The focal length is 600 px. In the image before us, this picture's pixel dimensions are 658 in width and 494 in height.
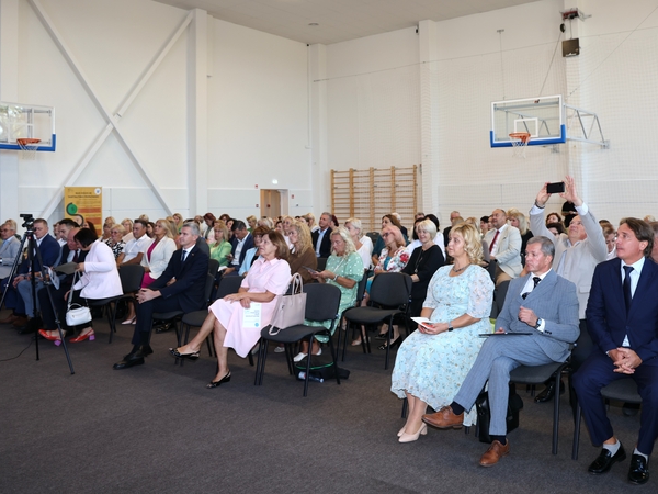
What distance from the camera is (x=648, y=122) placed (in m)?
11.1

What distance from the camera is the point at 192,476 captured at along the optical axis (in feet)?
10.1

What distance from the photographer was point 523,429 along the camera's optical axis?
12.2 ft

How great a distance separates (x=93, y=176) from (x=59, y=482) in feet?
31.9

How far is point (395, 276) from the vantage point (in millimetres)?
5495

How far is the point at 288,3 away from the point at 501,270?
850cm

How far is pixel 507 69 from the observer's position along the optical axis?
1270cm

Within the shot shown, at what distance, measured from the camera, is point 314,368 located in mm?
4745

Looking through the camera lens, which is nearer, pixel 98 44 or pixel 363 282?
pixel 363 282

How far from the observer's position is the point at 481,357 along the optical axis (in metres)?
3.37

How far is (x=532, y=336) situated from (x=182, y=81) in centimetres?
1146

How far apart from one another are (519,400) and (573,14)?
1024 centimetres

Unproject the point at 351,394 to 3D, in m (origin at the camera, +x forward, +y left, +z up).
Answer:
(4.45, -0.17, -1.10)

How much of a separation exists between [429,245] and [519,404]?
247 centimetres

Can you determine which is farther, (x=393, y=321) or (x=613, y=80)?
(x=613, y=80)

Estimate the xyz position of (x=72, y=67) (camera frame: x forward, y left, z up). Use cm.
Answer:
(1141, 486, 340)

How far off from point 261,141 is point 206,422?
37.4 ft

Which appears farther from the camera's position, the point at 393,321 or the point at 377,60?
the point at 377,60

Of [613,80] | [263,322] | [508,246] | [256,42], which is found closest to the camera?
[263,322]

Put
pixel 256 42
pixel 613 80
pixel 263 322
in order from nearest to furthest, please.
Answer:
1. pixel 263 322
2. pixel 613 80
3. pixel 256 42

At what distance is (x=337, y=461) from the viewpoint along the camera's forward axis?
3.25m

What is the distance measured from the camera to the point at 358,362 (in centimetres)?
541

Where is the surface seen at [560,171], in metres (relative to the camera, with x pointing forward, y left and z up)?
(11.94, -4.67, 1.51)
